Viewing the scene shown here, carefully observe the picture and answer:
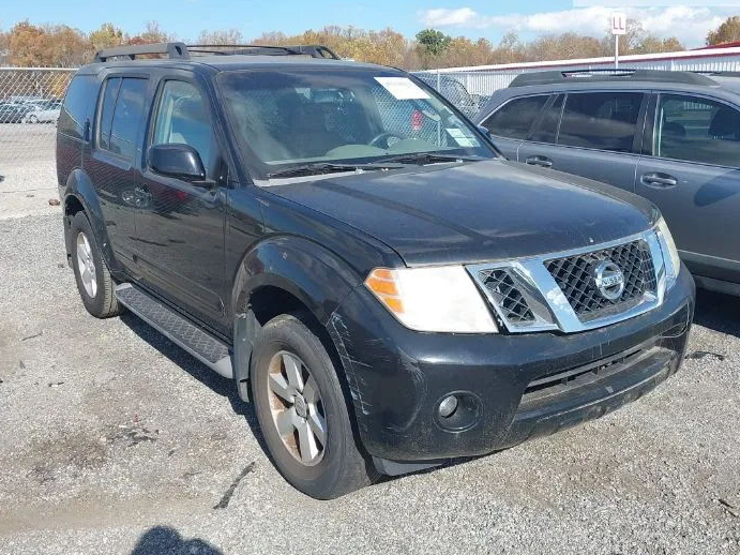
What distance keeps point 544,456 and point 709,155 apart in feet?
9.31

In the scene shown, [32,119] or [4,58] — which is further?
[4,58]

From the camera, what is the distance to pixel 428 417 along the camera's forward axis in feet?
9.09

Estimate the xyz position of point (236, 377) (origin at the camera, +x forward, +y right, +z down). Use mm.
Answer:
(3735, -655, 490)

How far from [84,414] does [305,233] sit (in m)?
2.03

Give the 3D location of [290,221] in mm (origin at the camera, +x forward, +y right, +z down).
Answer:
(3267, -338, -239)

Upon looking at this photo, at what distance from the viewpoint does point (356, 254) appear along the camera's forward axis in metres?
2.92

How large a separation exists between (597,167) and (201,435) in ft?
12.1

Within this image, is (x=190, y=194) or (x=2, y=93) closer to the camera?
(x=190, y=194)

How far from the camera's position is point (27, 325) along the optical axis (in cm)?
597

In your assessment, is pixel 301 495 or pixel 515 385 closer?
pixel 515 385

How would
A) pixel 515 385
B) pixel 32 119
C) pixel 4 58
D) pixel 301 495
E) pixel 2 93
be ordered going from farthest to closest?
pixel 4 58
pixel 32 119
pixel 2 93
pixel 301 495
pixel 515 385

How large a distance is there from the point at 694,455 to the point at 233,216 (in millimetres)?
2494

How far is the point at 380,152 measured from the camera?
4.11 meters

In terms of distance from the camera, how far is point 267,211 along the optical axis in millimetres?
3409

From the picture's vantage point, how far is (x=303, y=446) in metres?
3.32

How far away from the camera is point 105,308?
5804mm

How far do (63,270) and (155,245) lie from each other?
144 inches

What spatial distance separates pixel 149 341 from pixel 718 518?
388 centimetres

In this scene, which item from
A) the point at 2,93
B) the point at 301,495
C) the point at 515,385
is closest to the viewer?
the point at 515,385

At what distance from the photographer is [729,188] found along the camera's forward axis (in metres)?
5.13

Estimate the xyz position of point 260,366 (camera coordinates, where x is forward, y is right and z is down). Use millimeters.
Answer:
(3469, -496, 406)

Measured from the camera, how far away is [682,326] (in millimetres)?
3430
